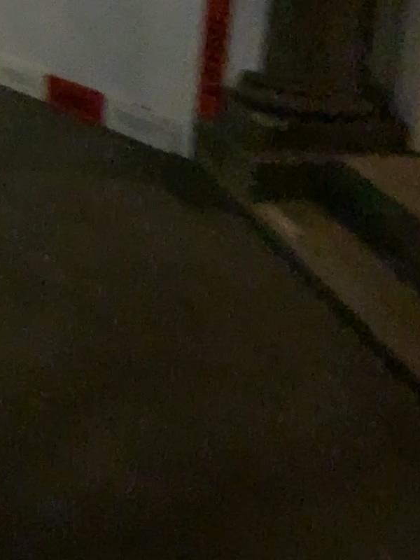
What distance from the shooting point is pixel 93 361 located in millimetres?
2901

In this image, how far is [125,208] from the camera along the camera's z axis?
3929 mm

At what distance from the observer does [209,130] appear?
4.25m

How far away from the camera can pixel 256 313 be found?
3225 mm

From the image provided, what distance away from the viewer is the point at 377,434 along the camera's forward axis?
105 inches

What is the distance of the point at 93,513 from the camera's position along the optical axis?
90.4 inches

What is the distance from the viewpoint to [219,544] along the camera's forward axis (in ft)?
7.38

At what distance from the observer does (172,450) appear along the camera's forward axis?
254 centimetres

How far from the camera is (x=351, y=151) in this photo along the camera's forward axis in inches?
159

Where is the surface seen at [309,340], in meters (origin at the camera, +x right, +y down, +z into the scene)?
(0.27, 0.16, 3.09)
